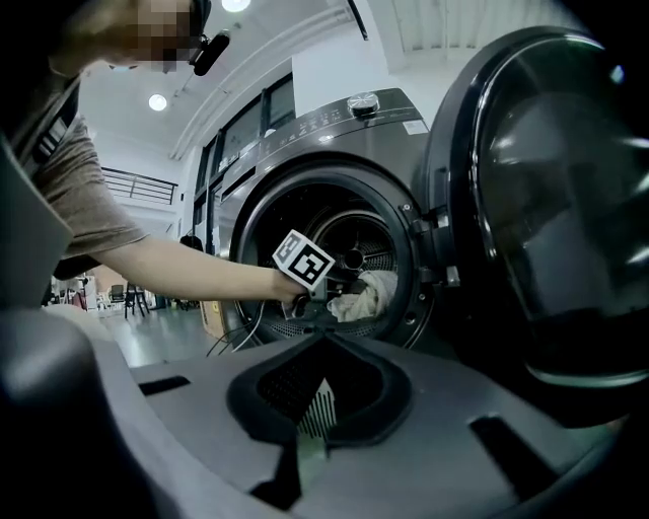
Depth of the surface at column 296, row 142 from the viewer, in m?
Answer: 0.291 meters
Is it the case that the surface at column 400, row 209 is closer to the camera than the surface at column 299, row 298?
Answer: Yes
The surface at column 329, row 183: less than 0.2 meters from camera?
Answer: No
How far away does the surface at column 363, row 163 sit from the point where this was shot, in m?
Answer: 0.245 meters
Tell me how far into the scene the surface at column 330, row 278 sits, measured from the camera. In m, please.
Answer: 0.276 meters
Camera distance of the surface at column 280, row 293, in m?
Answer: 0.279 meters
